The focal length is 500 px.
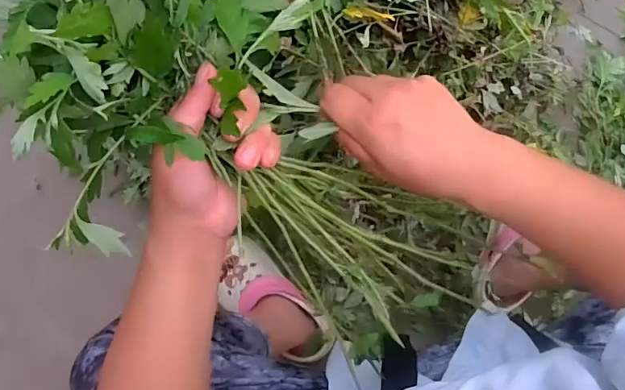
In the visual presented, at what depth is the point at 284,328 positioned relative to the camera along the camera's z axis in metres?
0.710

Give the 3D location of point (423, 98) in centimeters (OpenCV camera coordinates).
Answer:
(7.3, -6.3, 31.5)

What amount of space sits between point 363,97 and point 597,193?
166mm

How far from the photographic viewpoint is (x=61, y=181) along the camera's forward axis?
848 mm

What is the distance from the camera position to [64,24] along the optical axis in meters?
0.212

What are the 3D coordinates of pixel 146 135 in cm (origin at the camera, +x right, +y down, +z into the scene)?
(-9.0, -3.0, 25.6)

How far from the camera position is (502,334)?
400 mm

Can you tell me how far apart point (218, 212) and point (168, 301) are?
66mm

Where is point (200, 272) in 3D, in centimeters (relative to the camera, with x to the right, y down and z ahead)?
(-7.3, 5.1, 31.5)

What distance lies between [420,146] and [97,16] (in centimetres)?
20.6

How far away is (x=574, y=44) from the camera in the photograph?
0.832 meters

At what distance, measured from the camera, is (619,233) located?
0.263 metres

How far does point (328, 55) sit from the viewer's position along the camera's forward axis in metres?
0.486

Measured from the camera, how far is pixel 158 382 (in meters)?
0.295

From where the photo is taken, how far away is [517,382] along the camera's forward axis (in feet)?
0.872
